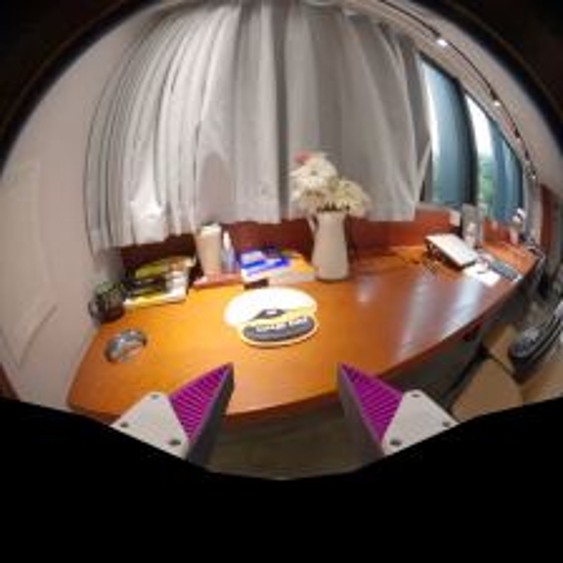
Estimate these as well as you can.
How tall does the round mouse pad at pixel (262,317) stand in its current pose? 2.0 cm
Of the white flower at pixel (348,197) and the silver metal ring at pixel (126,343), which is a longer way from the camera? The white flower
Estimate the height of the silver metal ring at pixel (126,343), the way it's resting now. 3.6 cm
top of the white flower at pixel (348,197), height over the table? 30.5 cm
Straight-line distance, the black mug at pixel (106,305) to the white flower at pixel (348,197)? 74.8 cm
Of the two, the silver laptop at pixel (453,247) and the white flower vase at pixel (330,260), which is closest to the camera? The white flower vase
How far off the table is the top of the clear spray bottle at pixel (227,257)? 14.2 cm
